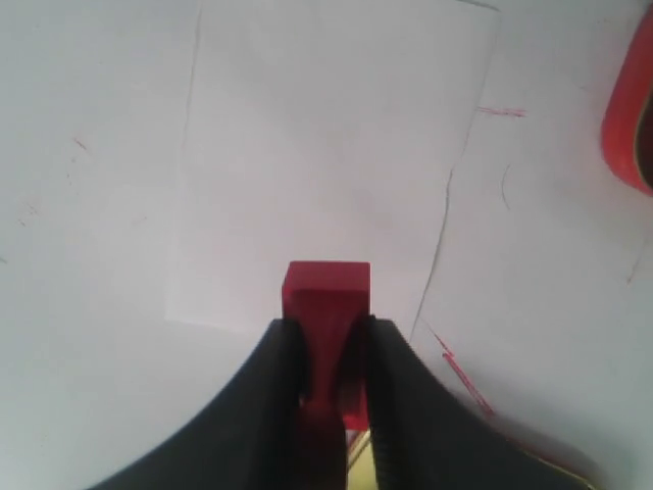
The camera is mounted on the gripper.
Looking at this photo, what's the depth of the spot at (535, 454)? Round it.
Roughly 23 centimeters.
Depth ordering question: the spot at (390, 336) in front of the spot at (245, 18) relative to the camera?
Yes.
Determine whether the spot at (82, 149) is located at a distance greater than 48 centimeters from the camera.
No.
